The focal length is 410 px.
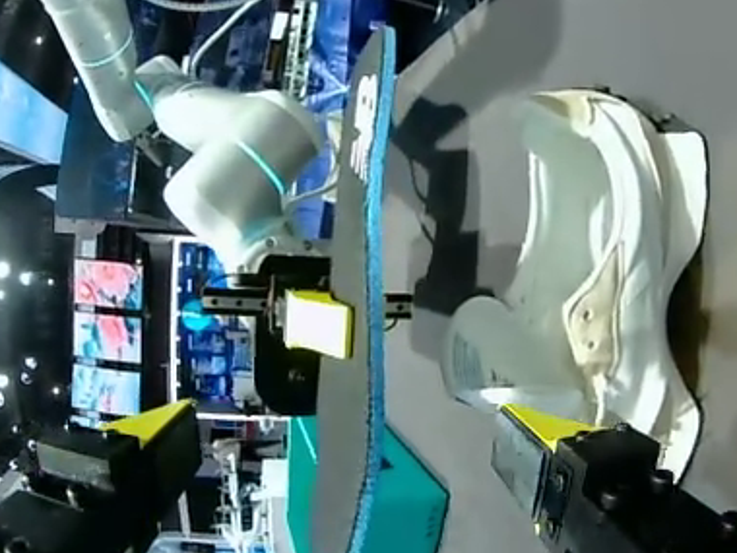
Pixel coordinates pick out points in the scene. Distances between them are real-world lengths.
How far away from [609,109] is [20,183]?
6.416 m

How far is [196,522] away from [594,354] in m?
6.582

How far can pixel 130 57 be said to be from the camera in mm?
421

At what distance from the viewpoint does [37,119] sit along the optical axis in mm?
3915

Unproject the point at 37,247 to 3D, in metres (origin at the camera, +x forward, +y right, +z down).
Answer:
(4.620, -4.893, -0.382)

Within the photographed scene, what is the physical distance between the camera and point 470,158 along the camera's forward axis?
1.505 feet

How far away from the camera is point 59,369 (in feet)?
16.552

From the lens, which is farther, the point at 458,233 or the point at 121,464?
the point at 458,233

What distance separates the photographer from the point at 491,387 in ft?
0.498

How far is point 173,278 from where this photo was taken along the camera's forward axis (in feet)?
18.825

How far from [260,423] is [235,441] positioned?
493 mm

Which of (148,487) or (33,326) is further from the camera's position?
(33,326)

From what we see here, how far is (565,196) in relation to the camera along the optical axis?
0.749 ft

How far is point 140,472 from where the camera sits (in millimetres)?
75

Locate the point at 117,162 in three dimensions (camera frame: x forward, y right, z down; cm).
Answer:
(200.7, -146.5, -65.7)

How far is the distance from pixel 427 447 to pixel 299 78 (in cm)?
230.0

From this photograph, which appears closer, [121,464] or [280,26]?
[121,464]
